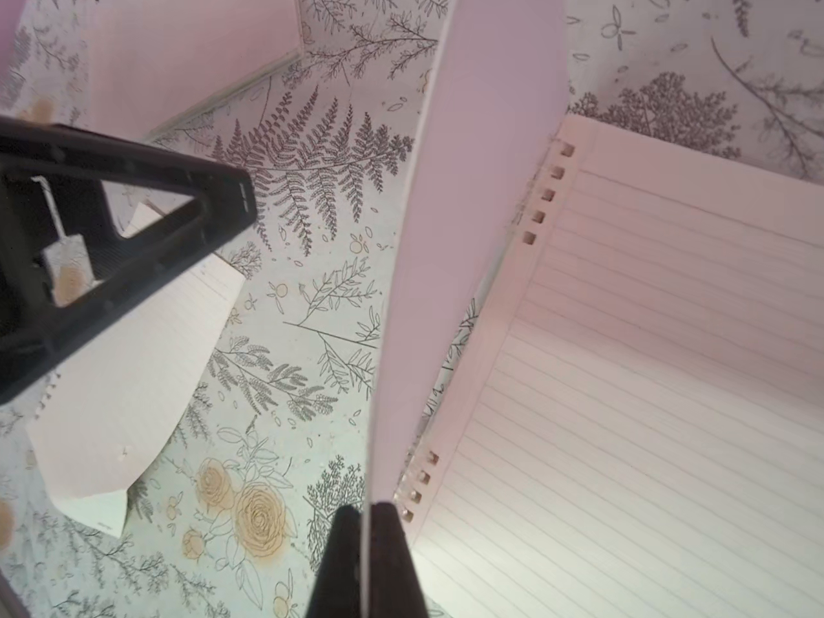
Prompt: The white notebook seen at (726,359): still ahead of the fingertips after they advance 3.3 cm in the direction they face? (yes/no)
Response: Yes.

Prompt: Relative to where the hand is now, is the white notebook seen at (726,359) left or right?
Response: Right.

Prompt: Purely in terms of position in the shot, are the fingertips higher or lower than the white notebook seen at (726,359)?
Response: Lower.

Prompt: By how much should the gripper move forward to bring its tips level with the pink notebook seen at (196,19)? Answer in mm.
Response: 332 mm.

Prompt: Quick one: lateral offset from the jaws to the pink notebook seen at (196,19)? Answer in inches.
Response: Left 5.3 in.

